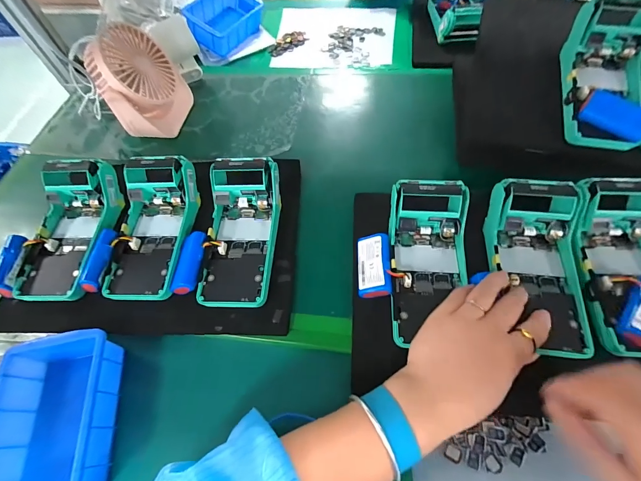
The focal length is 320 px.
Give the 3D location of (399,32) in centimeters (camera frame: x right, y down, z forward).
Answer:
(15.6, -41.2, 62.8)

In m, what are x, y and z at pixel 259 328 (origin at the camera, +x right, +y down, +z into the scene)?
(-0.064, 0.092, 0.332)

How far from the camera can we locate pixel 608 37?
374mm

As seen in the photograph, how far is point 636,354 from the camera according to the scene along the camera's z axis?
278mm

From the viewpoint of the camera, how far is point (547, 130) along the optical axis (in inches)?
16.92

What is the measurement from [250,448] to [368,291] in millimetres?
170

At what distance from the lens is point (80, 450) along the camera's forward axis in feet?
0.84

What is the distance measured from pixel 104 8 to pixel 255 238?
1.697 ft

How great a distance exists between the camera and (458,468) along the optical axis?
275 mm

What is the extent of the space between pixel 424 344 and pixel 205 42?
2.217ft

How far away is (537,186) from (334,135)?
285 mm

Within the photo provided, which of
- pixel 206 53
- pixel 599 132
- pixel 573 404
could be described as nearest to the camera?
pixel 573 404

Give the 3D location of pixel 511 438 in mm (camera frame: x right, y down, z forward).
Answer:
(171, 177, 283)

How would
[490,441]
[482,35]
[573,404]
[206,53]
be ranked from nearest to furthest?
[573,404] → [490,441] → [482,35] → [206,53]

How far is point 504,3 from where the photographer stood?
1.434 ft

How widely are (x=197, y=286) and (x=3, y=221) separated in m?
0.33

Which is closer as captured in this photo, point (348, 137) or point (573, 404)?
point (573, 404)

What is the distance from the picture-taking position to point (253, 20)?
0.65 meters

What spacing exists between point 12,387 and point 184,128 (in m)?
0.39

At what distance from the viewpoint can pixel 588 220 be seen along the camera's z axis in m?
0.32

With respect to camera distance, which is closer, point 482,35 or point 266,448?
point 266,448

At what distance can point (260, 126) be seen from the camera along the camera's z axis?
1.657 ft

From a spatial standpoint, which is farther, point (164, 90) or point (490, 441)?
point (164, 90)
